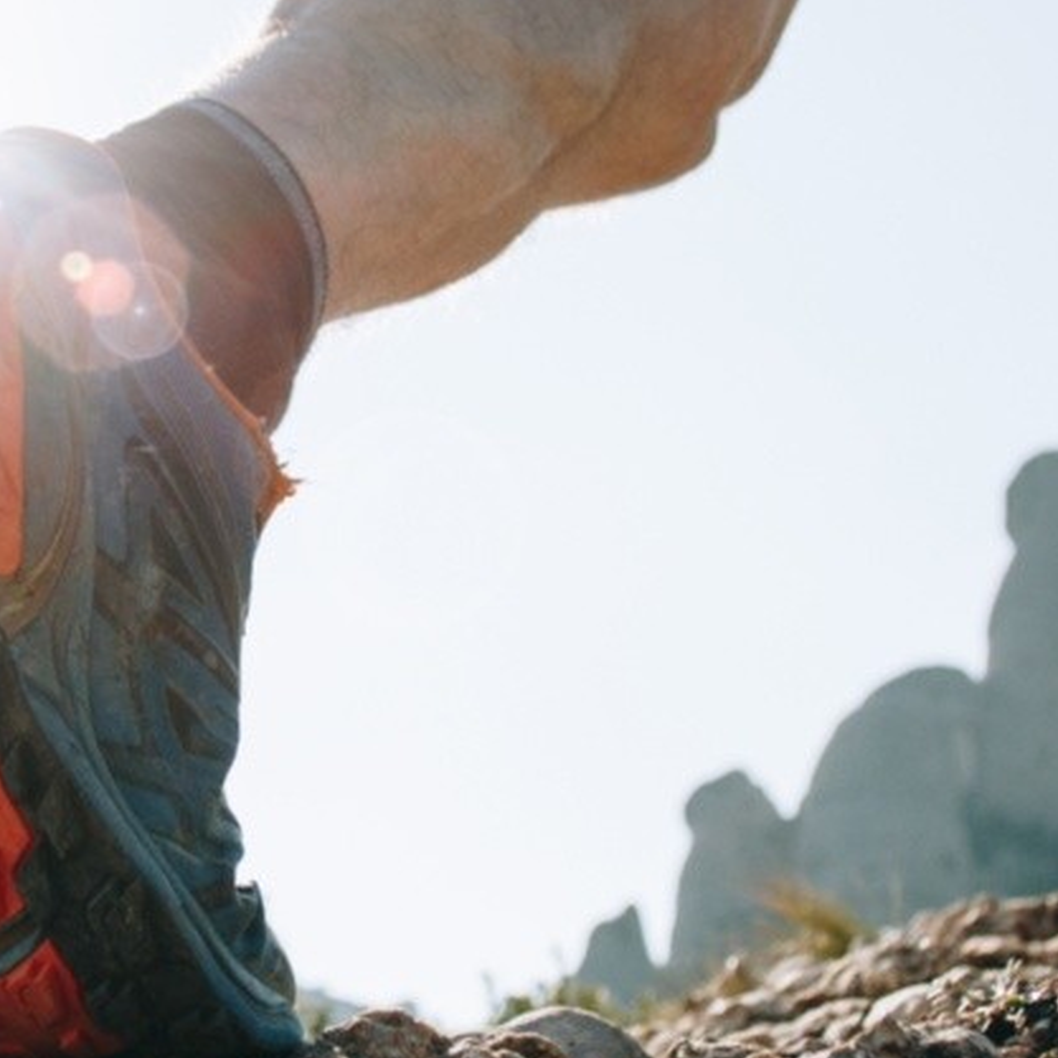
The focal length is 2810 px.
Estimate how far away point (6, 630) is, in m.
0.87
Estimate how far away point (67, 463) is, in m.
0.87
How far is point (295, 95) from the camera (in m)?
0.96
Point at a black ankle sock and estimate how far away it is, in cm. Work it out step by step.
Location: (232, 242)
Opposite edges: (181, 102), (285, 419)
Size in the image = √((285 − 181)² + (419 − 102)²) = 334 px
Actual size ≈ 11.1 cm
Depth = focal length × actual size / size in the image = 2810 × 11.1 / 334 = 93.4 cm
